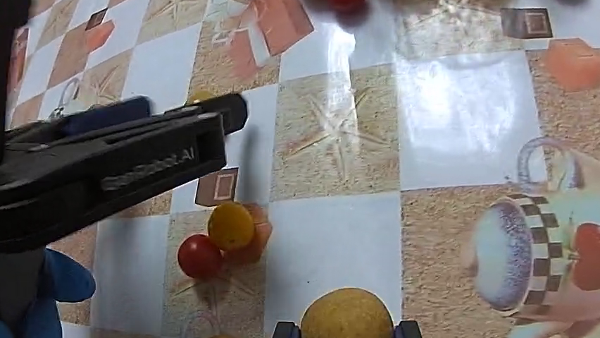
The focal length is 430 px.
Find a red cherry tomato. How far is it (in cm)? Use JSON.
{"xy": [200, 259], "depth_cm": 19.2}
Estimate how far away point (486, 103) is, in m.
0.180
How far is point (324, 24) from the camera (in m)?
0.219
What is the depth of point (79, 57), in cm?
30.5
